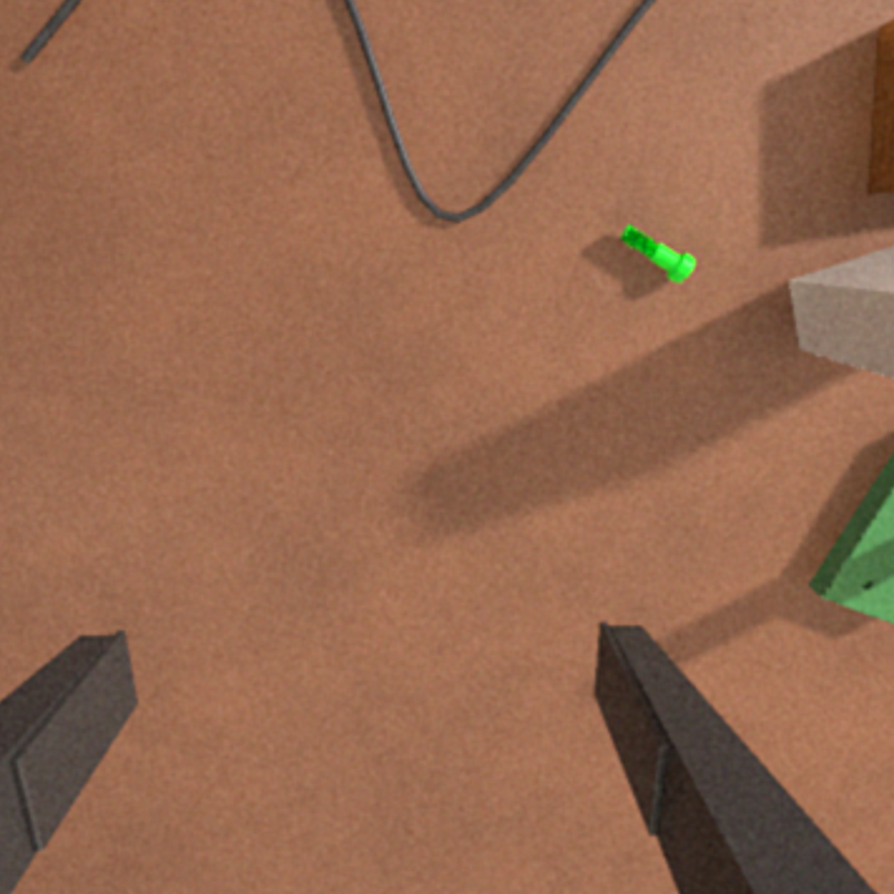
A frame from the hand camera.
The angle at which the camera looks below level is 73 degrees.
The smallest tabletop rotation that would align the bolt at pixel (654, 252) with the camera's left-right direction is 30 degrees.
